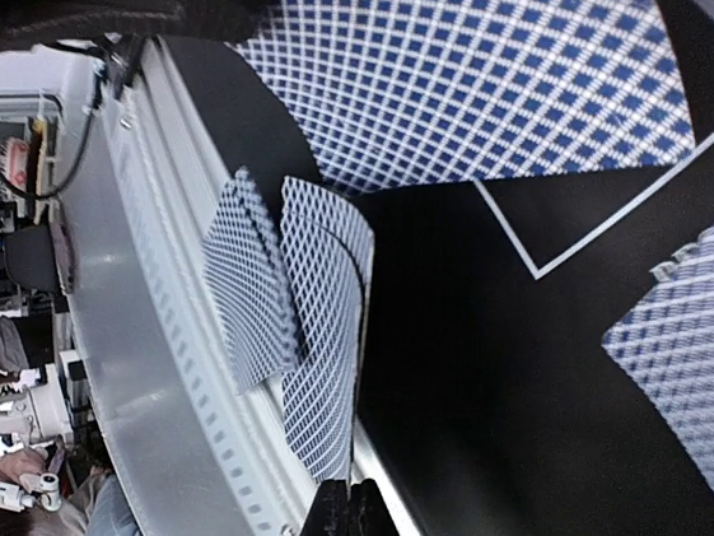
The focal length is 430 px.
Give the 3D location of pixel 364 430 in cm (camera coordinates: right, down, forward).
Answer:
(0.3, 5.4, 13.7)

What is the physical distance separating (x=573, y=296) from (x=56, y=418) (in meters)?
0.930

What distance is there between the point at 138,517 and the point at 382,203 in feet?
1.918

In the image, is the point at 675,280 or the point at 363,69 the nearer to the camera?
the point at 675,280

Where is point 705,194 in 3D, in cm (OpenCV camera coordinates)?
(6.7, -1.4, 6.4)

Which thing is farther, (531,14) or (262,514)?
(262,514)

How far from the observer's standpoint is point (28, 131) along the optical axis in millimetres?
643

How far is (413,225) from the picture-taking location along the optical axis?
0.372ft

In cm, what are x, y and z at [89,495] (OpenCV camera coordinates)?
(-56.6, 48.5, 71.3)

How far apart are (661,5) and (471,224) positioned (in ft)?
0.223

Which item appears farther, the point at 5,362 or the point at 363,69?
the point at 5,362

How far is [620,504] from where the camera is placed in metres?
0.079

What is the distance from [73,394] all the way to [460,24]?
703mm

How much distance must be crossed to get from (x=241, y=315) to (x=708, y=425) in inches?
5.98

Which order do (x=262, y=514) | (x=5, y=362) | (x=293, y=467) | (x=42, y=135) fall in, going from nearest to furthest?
1. (x=293, y=467)
2. (x=262, y=514)
3. (x=42, y=135)
4. (x=5, y=362)

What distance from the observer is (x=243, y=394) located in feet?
0.616

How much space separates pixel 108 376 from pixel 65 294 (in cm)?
26.2

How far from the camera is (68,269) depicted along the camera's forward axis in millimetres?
479

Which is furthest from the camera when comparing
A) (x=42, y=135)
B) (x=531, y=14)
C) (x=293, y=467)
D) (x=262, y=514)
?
(x=42, y=135)

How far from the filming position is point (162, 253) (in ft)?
0.784

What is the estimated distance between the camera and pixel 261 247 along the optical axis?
0.138 meters

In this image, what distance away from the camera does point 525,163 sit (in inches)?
3.39

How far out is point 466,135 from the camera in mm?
88
